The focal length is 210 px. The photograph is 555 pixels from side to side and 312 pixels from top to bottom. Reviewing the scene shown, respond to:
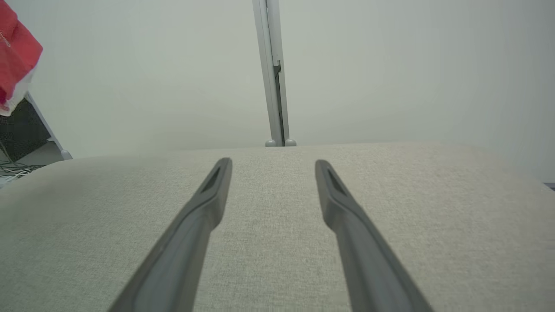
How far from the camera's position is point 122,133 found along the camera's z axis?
82.3cm

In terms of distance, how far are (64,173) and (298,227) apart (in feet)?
1.772

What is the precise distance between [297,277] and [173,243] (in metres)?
0.169

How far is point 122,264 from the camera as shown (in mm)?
226

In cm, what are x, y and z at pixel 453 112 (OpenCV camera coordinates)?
(52.6, -11.8, 61.8)

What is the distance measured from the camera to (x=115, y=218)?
29.1cm

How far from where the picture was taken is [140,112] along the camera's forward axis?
2.508ft

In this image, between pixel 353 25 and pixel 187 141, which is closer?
pixel 353 25

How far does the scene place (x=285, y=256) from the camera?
8.46 inches

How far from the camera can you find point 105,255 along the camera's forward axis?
23.7 centimetres

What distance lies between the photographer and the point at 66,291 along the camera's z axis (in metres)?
0.205

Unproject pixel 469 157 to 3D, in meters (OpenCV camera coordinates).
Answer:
(0.323, 0.008, 0.345)

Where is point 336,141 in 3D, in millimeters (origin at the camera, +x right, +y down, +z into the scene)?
(203, -38, 720)

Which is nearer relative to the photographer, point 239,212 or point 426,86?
point 239,212

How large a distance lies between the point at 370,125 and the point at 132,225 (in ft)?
2.155

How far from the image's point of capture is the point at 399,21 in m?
0.530

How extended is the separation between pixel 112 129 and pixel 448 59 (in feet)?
3.777

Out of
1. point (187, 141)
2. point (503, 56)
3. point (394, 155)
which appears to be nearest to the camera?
point (394, 155)

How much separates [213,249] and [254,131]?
0.545 m

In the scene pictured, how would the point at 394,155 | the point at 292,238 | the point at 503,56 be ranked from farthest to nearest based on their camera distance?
1. the point at 503,56
2. the point at 394,155
3. the point at 292,238

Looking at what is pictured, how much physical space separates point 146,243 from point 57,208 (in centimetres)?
22.1

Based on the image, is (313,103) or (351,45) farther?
(313,103)

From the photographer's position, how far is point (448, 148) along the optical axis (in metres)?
0.376
